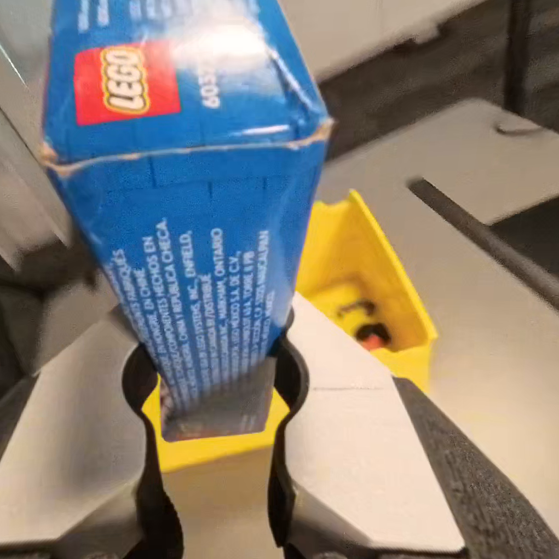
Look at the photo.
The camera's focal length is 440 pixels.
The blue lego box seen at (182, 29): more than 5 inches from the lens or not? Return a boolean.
false
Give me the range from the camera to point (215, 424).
Approximately 5.2 inches.
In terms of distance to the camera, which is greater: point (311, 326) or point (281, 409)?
Point (281, 409) is further away.
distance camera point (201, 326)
About 3.5 inches from the camera.
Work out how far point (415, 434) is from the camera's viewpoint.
About 3.2 inches.
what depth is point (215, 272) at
About 3.0 inches from the camera.
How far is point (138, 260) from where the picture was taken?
About 2.7 inches from the camera.
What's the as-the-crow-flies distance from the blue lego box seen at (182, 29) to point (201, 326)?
Around 2.0 inches.
